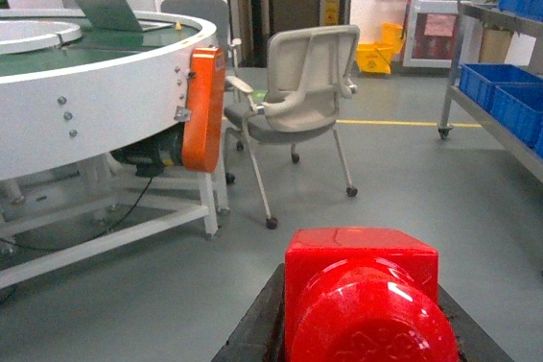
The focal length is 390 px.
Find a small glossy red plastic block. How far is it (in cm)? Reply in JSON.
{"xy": [371, 342], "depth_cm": 6.1}
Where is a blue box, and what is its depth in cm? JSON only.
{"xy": [481, 78], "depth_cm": 220.1}
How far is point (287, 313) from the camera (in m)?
0.07
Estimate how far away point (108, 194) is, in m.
1.76
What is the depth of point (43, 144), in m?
0.99
